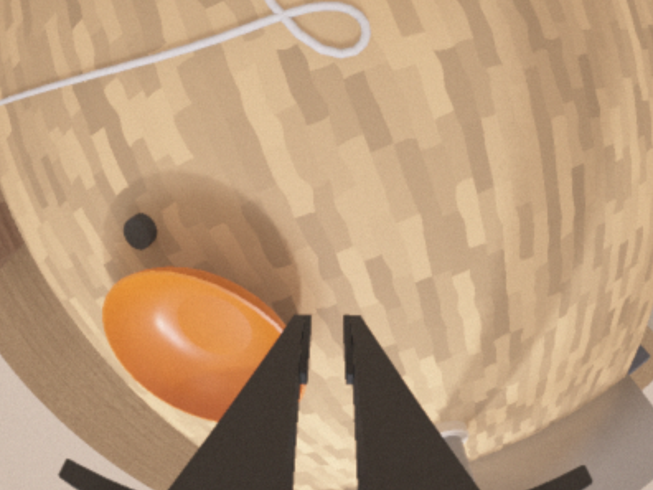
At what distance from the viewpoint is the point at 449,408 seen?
0.355 metres

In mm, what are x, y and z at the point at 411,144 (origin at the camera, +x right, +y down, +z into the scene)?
(63, -74, 207)

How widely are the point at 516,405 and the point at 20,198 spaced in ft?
2.472

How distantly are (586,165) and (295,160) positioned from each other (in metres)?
0.274

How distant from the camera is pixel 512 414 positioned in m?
0.383

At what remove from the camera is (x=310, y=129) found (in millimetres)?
204

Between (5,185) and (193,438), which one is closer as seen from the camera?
(5,185)

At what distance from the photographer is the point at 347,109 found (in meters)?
0.197

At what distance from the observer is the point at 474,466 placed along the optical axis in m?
0.450

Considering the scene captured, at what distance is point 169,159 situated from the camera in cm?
21.2

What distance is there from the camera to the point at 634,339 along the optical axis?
333 millimetres

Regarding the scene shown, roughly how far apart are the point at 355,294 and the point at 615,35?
381 mm

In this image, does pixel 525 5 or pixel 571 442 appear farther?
pixel 571 442

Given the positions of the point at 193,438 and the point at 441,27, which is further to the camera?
the point at 193,438

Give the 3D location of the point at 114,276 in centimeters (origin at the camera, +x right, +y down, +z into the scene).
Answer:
(-22.5, 3.8, 26.5)

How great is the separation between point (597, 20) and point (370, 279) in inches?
13.55

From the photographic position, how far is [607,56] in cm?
15.6
